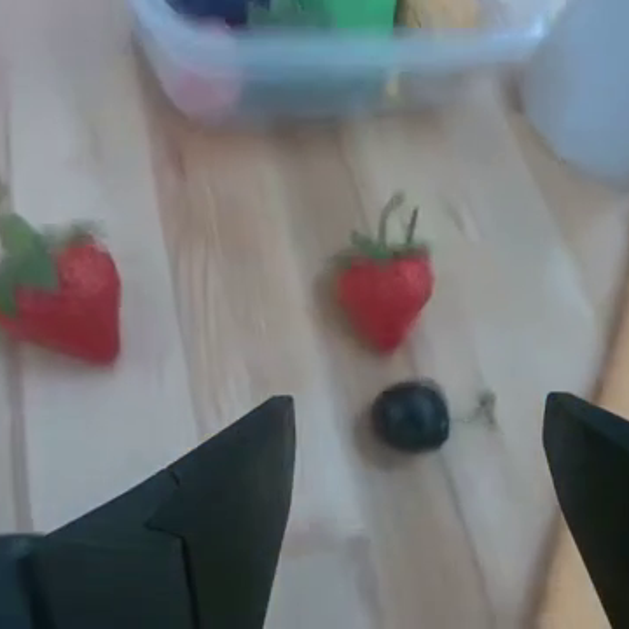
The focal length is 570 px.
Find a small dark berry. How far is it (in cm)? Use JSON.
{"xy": [413, 416], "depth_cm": 17.5}
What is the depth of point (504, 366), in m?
0.221
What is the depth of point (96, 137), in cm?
19.9
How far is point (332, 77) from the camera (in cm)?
20.6
